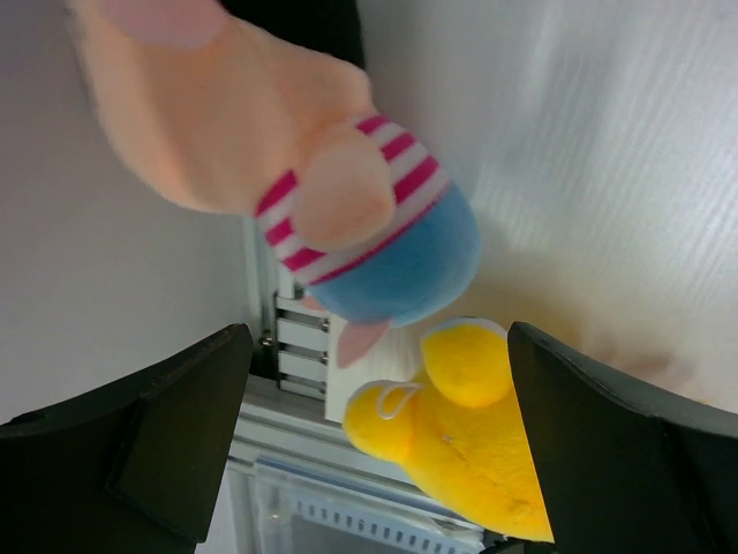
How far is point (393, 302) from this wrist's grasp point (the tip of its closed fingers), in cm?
1.3

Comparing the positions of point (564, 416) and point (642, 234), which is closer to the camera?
point (564, 416)

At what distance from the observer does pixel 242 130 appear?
5.43 inches

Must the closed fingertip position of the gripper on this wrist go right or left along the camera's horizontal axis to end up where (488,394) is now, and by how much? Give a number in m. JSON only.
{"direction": "right", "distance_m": 0.044}

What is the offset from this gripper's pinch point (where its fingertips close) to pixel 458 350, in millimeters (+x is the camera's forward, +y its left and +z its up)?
(30, -32, -10)

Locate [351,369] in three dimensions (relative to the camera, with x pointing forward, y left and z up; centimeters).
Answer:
(29.0, 1.5, -5.9)

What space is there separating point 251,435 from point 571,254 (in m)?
0.270

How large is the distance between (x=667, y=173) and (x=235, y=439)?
1.110 ft

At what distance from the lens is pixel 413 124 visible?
200 millimetres

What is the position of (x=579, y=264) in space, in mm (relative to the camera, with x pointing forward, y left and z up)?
(213, -97, 6)

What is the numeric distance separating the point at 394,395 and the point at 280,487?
22.3 centimetres

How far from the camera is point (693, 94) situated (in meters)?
0.166

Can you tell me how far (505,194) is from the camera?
20.5 centimetres

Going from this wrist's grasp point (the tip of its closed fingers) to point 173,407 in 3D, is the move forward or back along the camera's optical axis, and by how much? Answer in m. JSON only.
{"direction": "back", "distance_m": 0.054}

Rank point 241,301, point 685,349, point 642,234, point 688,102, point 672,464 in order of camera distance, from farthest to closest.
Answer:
1. point 241,301
2. point 685,349
3. point 642,234
4. point 688,102
5. point 672,464

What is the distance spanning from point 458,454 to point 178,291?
0.173 metres

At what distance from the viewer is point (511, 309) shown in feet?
0.773

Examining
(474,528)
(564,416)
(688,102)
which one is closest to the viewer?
(564,416)

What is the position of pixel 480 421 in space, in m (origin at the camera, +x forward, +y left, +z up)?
(0.183, -0.043, -0.059)

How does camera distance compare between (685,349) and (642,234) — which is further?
(685,349)

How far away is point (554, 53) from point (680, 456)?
6.18 inches

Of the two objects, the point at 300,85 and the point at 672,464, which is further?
the point at 300,85

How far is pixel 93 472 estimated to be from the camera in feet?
0.227

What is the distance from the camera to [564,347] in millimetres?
116

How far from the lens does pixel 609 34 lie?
163mm

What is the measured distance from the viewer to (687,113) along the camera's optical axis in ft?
0.556

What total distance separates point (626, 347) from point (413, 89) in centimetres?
16.6
